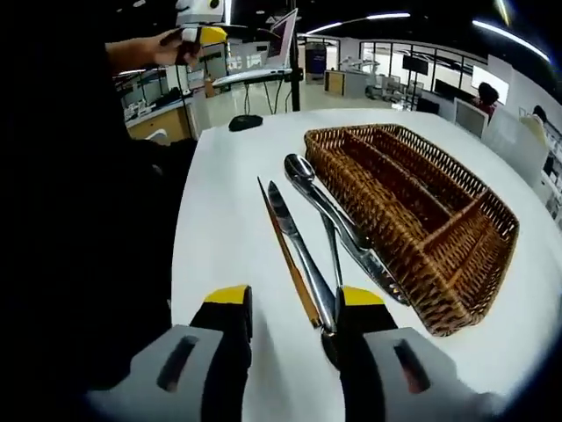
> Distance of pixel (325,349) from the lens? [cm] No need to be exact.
11 centimeters.
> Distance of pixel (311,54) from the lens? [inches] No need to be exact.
177 inches.
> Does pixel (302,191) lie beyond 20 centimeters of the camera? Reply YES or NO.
YES.
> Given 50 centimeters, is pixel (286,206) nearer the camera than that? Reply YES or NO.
YES.
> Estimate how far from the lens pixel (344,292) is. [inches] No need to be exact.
4 inches.
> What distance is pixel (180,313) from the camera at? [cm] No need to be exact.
13 centimeters.
